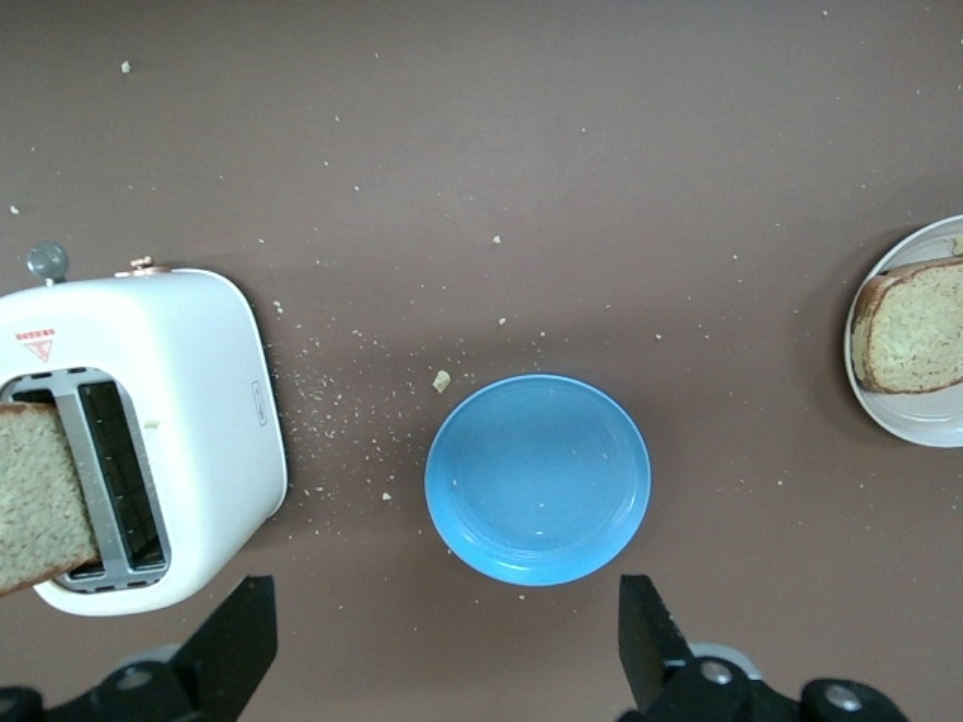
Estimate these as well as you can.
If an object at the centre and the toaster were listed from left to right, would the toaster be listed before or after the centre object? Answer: before
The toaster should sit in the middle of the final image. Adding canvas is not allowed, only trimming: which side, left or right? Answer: right
